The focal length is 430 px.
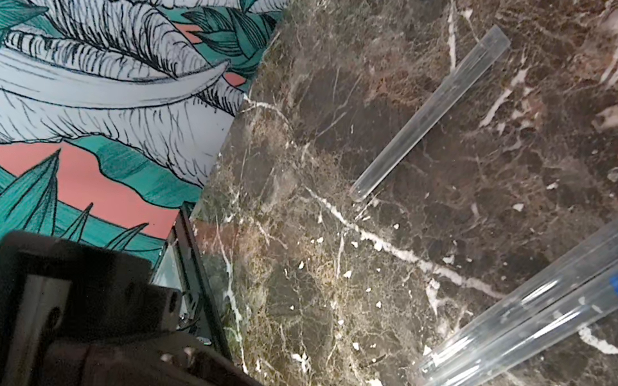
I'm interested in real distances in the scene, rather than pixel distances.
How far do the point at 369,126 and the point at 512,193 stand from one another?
16.0cm

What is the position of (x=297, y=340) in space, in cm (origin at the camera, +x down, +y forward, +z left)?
(11.8, 35.9, 0.9)

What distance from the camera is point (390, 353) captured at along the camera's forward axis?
0.881 ft

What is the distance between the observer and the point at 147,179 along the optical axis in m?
0.694

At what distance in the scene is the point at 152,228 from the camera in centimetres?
72.8

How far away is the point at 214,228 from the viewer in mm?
586

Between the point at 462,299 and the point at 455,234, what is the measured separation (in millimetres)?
39

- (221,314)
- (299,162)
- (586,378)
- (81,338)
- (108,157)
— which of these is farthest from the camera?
(108,157)

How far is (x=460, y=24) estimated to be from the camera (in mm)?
317

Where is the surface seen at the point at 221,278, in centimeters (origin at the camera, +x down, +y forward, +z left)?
(9.7, 52.3, 10.1)

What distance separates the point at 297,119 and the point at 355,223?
0.177 metres

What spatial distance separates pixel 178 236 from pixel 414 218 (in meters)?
0.493

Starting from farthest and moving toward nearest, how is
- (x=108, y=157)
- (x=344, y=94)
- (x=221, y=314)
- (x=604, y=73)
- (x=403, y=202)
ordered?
1. (x=108, y=157)
2. (x=221, y=314)
3. (x=344, y=94)
4. (x=403, y=202)
5. (x=604, y=73)

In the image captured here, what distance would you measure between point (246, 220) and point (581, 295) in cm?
38.8

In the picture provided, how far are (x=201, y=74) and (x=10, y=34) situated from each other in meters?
0.209

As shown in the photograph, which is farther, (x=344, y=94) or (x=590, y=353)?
(x=344, y=94)

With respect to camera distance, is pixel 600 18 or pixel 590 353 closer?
pixel 590 353

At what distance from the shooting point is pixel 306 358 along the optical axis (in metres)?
0.341

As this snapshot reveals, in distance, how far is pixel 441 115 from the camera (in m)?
0.298

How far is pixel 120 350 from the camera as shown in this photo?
0.379ft

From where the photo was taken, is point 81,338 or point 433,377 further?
point 433,377

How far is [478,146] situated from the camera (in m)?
0.265

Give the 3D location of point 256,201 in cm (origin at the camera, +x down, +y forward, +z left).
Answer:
(1.2, 50.6, 5.6)
